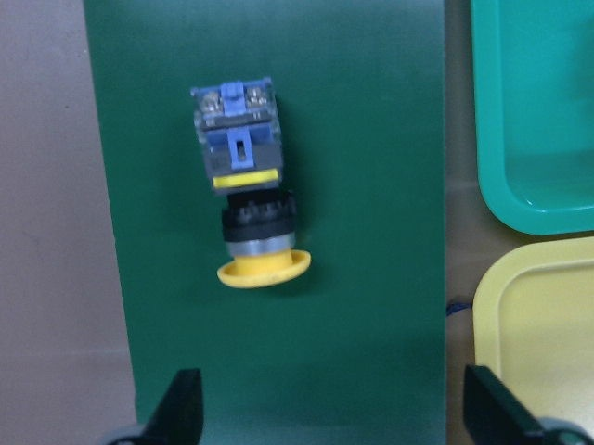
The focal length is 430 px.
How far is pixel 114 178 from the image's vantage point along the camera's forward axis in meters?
0.19

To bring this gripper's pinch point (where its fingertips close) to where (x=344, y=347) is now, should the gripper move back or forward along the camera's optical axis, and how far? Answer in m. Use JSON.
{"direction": "forward", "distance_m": 0.040}

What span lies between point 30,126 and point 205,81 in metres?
0.14

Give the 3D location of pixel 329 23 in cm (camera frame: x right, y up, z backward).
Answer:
(1.1, 8.1, -17.7)

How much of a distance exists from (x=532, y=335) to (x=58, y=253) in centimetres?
30.2

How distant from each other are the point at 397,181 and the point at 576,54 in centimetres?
15.0

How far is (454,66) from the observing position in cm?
24.5

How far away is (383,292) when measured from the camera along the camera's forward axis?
19.5 centimetres

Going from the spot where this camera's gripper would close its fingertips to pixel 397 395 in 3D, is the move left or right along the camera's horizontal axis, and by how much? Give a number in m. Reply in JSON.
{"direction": "right", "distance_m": 0.034}

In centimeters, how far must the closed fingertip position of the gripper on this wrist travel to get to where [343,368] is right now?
4.4

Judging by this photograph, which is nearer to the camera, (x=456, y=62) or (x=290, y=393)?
(x=290, y=393)

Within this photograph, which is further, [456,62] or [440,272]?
[456,62]

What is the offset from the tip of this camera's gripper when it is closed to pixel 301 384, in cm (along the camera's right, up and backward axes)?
(-1.1, -1.8, -4.3)

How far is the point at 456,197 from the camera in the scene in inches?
10.14

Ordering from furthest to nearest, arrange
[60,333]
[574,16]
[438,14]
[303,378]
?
1. [60,333]
2. [574,16]
3. [303,378]
4. [438,14]

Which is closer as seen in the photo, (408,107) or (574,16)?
(408,107)

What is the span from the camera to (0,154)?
257 mm

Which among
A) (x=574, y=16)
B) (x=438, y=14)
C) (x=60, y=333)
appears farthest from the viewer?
(x=60, y=333)

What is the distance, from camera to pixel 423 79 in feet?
0.59

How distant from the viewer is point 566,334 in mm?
270

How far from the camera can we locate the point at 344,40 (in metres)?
0.18

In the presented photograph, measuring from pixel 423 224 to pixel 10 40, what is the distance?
253mm

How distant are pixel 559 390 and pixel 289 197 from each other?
0.23 metres

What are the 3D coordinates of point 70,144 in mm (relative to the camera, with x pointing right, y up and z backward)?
(-139, 45, -255)

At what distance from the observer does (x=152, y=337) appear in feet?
0.65

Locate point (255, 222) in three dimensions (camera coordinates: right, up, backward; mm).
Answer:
(-18, -1, -163)

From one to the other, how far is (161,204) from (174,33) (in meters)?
0.07
